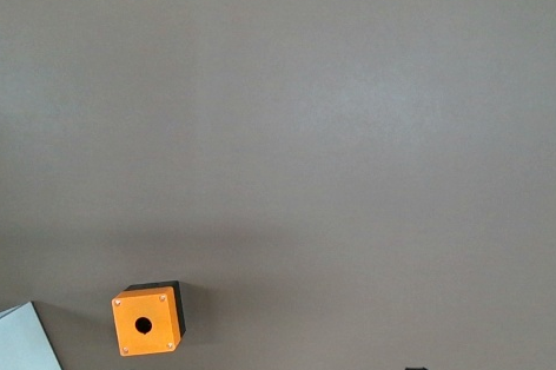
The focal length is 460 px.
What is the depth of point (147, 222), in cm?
62.5
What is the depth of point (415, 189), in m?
0.624
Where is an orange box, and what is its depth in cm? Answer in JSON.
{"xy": [147, 311], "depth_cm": 57.6}
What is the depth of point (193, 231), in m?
0.627
